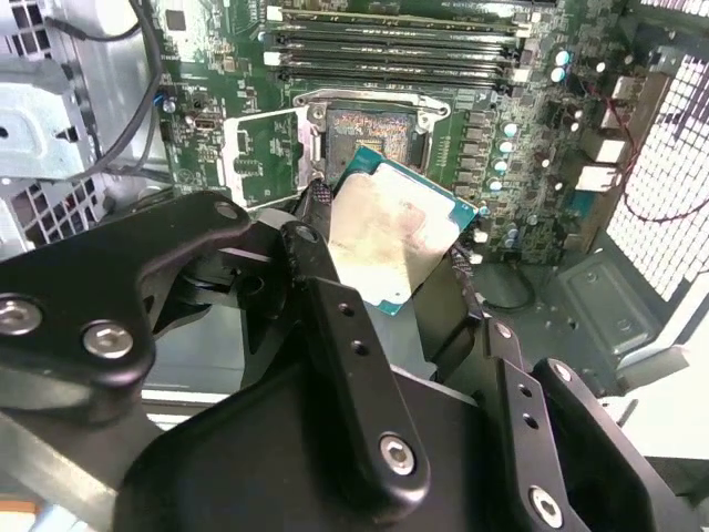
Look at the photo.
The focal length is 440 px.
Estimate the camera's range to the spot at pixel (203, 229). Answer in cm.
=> The camera is 9.2 cm from the spot at pixel (203, 229).
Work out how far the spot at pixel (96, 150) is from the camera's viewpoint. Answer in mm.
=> The depth is 319 mm.
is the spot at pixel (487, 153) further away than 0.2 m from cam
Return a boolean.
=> True
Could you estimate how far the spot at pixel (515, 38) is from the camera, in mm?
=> The spot at pixel (515, 38) sits about 258 mm away.
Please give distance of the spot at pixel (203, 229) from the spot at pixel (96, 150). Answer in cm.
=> The distance is about 28.5 cm.
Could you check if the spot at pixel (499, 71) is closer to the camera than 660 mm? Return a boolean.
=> True
